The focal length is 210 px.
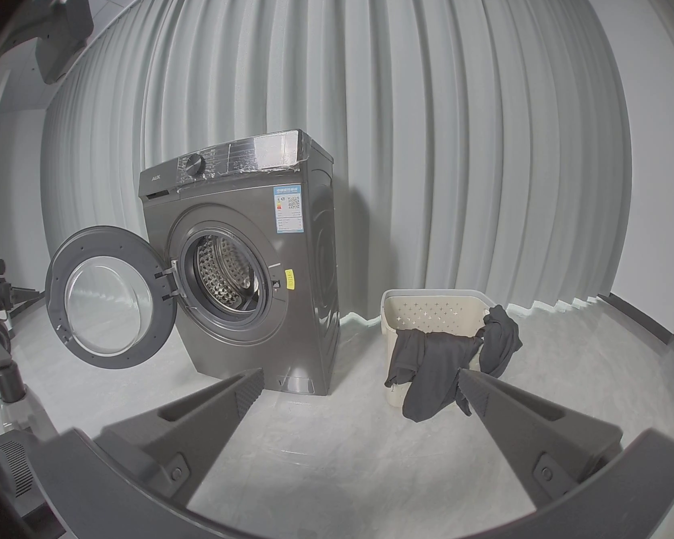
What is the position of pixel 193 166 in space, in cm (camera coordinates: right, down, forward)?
(-37.6, -26.2, 45.2)

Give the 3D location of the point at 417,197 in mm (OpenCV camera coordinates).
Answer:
(368, -333, 893)

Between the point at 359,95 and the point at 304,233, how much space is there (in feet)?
2.601

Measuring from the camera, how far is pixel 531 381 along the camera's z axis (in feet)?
1.886

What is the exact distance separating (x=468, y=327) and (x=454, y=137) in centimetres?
84.2

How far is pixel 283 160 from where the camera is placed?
16.79 inches

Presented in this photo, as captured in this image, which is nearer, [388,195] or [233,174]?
[233,174]

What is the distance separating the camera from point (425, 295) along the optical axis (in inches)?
28.09

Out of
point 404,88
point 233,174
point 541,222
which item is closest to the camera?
point 233,174

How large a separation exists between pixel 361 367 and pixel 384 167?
35.35 inches

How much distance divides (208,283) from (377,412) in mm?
740

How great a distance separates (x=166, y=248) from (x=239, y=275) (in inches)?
13.55

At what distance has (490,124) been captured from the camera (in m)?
0.717

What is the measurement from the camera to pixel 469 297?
0.674m

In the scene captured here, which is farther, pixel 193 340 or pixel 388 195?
pixel 388 195

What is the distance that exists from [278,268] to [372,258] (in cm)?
57.6

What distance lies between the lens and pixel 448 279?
99.1cm

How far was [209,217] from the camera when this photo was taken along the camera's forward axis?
1.699 ft

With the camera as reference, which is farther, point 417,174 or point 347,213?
point 347,213

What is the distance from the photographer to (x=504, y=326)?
43.4 centimetres

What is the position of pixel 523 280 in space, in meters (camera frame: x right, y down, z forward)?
(1.133, 0.075, 0.992)

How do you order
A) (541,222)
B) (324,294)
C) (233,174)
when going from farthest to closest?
(541,222) > (324,294) > (233,174)

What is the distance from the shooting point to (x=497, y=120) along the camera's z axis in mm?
697
